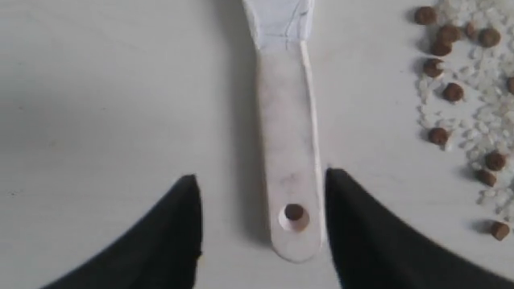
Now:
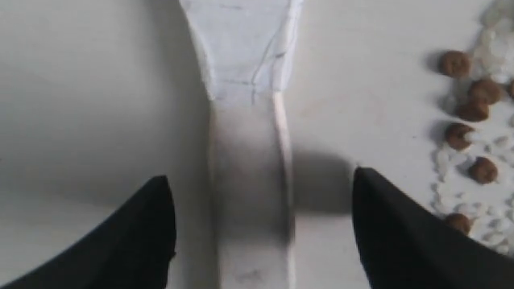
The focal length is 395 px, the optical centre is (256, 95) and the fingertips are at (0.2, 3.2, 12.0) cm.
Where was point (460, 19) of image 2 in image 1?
out of view
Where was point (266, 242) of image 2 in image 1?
[298, 152]
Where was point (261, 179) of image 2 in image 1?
[293, 104]
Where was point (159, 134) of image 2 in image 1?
[218, 81]
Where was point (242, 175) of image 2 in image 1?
[280, 102]
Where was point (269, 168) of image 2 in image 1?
[299, 96]
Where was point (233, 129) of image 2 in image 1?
[273, 68]
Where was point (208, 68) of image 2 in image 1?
[255, 26]
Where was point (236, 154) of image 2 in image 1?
[275, 86]
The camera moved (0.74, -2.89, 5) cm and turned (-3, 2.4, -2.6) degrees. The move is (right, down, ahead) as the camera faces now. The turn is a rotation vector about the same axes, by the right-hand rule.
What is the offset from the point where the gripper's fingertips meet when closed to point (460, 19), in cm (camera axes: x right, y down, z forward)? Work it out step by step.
In image 1: out of view, so can't triangulate
Depth ≈ 11.1 cm
Right of the camera = (x − centre x) × depth / focal length = (460 − 256) × 11.1 / 395 = 5.7 cm
Down from the camera = (y − centre y) × depth / focal length = (19 − 95) × 11.1 / 395 = -2.1 cm
Offset = (right, down, depth) − fingertips = (5.7, -2.1, 11.1) − (0.2, 3.2, 12.0) = (5.5, -5.3, -0.9) cm
Between the fingers? no
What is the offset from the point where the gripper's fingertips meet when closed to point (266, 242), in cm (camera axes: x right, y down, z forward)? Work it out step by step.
In image 1: (298, 152)
Lens distortion: small
With the camera's turn undone = (298, 152) rotated by (3, -2.4, 2.6) degrees = (279, 132)
Disparity in y = 132 − 242 = -110 px
Pixels from centre = 132 − 95 = 37 px
Depth = (focal length × move down − pixels from centre × move ahead) / disparity = (395 × (-2.89) − 37 × 5) / (-110) = (-1141.55 − 185) / (-110) = -1326.55 / (-110) = 12.1 cm
Right of the camera = (x − centre x) × depth / focal length = (266 − 256) × 12.1 / 395 = 0.3 cm
Down from the camera = (y − centre y) × depth / focal length = (242 − 95) × 12.1 / 395 = 4.5 cm
Offset = (right, down, depth) − fingertips = (0.3, 4.5, 12.1) − (0.2, 3.2, 12.0) = (0.1, 1.3, 0.1) cm
Between the fingers? maybe
